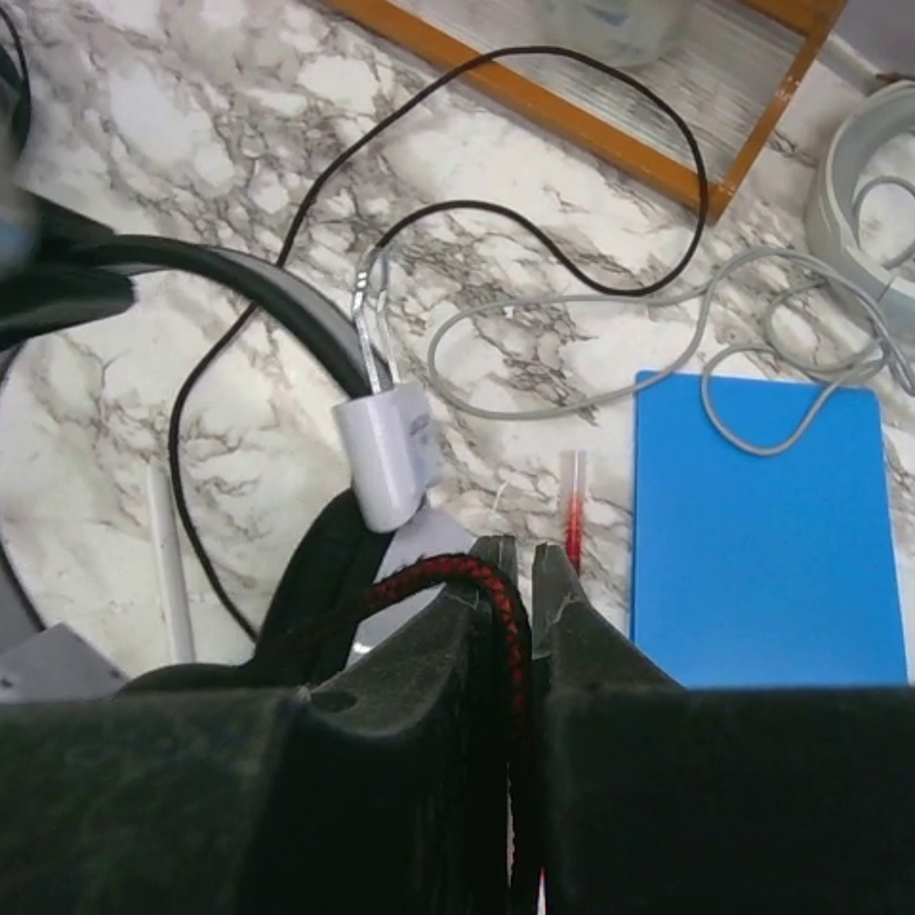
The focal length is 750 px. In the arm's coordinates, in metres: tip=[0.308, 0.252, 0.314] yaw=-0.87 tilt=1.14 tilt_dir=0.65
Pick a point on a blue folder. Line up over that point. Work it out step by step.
Blue folder: pixel (763, 553)
Where the gripper would land: (499, 634)
Error right in the image ≈ 0.157 m
Error up in the image ≈ 0.045 m
Image right, in the arm's axes = (cos(yaw), sin(yaw)) = (cos(-0.87), sin(-0.87)) = (0.645, -0.764)
Image up, in the arm's axes = (-sin(yaw), cos(yaw)) = (0.764, 0.645)
Move = error right × image right + error up × image up = 0.157 × (0.645, -0.764) + 0.045 × (0.764, 0.645) = (0.136, -0.091) m
Goal = tip + move = (0.308, 0.252) + (0.136, -0.091) = (0.444, 0.161) m
Distance to move = √(0.136² + (-0.091)²) = 0.164 m
Lined up before the move (within 0.02 m)? 0.164 ≥ 0.02, so no
